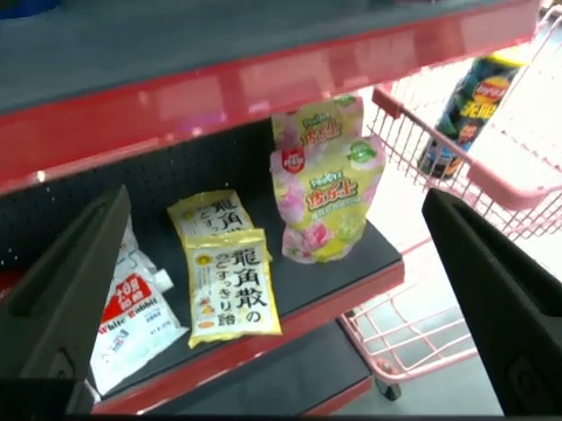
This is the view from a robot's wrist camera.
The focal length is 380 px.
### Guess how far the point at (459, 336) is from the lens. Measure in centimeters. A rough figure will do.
Roughly 117 centimeters from the viewpoint.

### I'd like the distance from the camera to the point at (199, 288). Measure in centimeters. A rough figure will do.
Looks like 57 centimeters.

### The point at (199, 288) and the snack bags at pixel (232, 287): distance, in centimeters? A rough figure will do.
approx 5 centimeters

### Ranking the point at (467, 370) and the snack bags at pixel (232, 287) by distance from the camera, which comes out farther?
The point at (467, 370) is further.

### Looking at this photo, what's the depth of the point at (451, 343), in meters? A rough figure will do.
1.15 meters, roughly.

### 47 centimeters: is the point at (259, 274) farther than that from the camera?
yep

